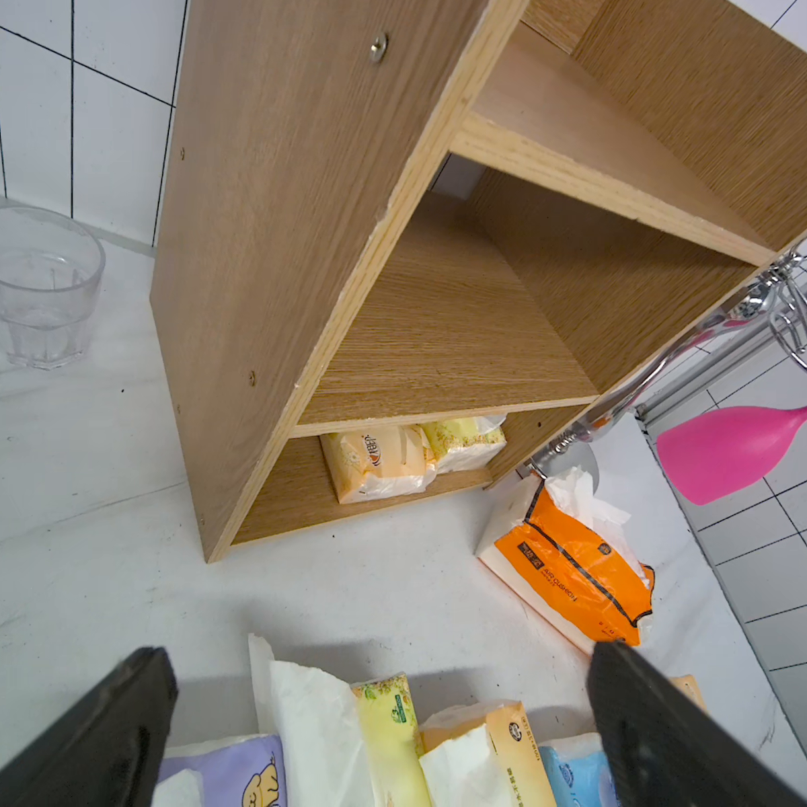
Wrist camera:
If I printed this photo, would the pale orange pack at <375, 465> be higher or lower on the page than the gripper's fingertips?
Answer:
higher
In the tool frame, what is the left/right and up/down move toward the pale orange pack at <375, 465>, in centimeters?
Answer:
0.9 centimeters right, 12.1 centimeters down
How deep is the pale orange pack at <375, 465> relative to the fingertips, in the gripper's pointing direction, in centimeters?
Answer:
24.8 centimeters
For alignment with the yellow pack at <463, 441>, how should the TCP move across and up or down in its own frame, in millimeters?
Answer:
94 millimeters right, 137 millimeters down
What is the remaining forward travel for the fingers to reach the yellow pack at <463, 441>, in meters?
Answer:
0.309 meters
